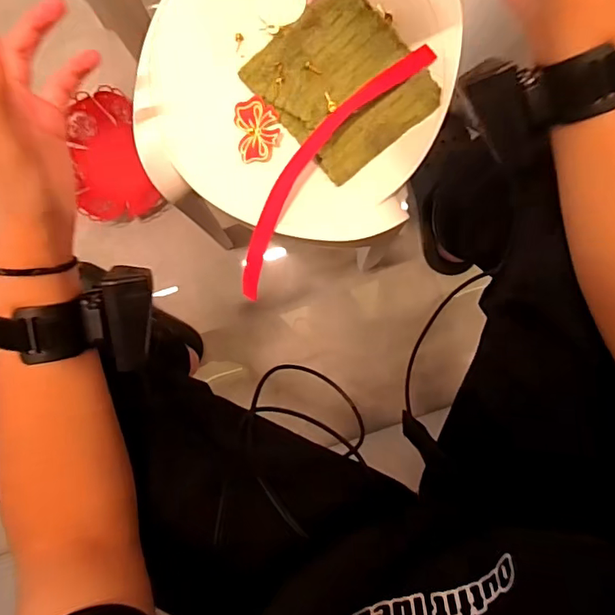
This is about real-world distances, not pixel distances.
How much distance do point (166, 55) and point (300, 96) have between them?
0.131m

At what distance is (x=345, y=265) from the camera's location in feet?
2.835

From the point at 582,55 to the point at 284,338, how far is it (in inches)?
26.03

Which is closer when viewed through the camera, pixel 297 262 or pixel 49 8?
pixel 49 8

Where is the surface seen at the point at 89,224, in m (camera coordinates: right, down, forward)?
(-0.366, -0.139, 0.858)

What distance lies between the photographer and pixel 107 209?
2.800 ft

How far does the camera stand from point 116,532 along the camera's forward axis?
13.20 inches

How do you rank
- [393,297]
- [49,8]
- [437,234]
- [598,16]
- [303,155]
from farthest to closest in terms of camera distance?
[393,297] > [437,234] > [303,155] > [49,8] > [598,16]

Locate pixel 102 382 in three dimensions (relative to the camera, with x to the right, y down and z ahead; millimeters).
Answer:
(-142, 52, 355)

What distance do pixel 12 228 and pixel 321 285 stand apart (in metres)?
0.604

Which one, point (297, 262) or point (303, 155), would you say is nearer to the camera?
point (303, 155)

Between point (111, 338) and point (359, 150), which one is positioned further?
point (359, 150)

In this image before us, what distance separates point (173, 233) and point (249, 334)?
213 millimetres

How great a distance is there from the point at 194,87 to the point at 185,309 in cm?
47.2

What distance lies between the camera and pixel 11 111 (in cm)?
29.7

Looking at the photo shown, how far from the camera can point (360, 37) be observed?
418mm

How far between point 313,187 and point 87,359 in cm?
22.1

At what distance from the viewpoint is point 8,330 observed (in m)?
0.308

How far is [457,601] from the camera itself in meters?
0.296

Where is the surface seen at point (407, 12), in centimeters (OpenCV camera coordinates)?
(8.1, -24.2, 41.9)

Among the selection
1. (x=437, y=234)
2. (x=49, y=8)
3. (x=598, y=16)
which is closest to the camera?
(x=598, y=16)

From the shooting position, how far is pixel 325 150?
419 mm

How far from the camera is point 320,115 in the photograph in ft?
1.360
